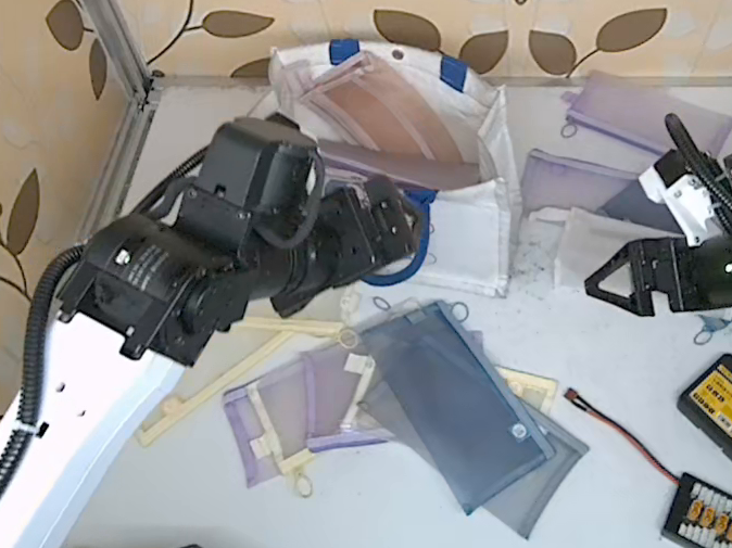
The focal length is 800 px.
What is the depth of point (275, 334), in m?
0.962
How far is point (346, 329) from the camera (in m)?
0.954
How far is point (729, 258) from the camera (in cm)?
67.8
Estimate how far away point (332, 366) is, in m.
0.925
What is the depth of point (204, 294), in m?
0.444
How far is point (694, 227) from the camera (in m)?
0.720
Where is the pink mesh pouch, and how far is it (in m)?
(361, 87), 0.966 m
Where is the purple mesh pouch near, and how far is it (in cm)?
(550, 178), 113.5 cm
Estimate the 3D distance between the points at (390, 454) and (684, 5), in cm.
73.7
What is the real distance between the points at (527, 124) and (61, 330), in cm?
84.2
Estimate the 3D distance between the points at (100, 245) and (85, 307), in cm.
3.6
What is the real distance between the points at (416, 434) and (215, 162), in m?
0.476
